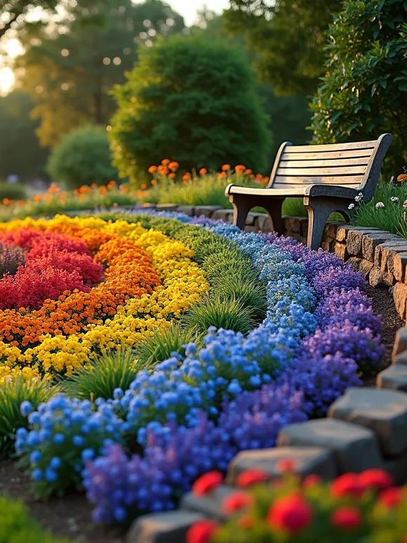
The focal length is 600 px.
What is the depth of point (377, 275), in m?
4.883
